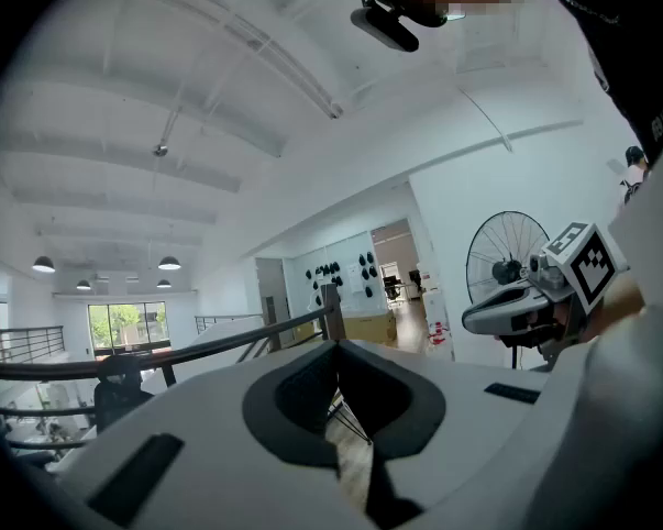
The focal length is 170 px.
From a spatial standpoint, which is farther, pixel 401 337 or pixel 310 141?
pixel 401 337

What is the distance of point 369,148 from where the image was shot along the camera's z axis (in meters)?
1.55

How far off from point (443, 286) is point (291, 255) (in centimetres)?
427.2

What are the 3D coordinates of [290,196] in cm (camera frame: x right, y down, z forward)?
(-58.5, -98.4, 222.8)

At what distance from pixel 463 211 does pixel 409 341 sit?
2348 millimetres

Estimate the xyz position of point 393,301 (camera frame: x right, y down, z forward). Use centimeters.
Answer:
(237.8, 144.0, 612.4)

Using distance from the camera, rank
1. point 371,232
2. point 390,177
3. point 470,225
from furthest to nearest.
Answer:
point 371,232
point 390,177
point 470,225

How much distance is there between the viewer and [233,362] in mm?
2024

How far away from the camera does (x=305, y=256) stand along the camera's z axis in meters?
4.68

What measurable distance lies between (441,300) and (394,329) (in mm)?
1265

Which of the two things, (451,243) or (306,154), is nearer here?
(451,243)

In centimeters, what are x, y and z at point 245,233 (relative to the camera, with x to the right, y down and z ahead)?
(-164.1, -59.3, 293.5)

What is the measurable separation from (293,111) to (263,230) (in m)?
1.87

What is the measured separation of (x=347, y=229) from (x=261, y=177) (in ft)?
7.32

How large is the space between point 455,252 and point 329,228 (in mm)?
3346

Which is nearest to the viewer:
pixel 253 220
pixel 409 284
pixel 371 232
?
pixel 253 220

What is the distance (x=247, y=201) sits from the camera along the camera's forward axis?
2.94 metres

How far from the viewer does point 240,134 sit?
1.84m

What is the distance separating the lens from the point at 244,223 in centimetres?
297.2

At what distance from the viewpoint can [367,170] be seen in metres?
1.57

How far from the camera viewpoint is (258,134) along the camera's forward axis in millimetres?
2039

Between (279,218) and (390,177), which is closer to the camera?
(390,177)

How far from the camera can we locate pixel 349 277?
153.34 inches
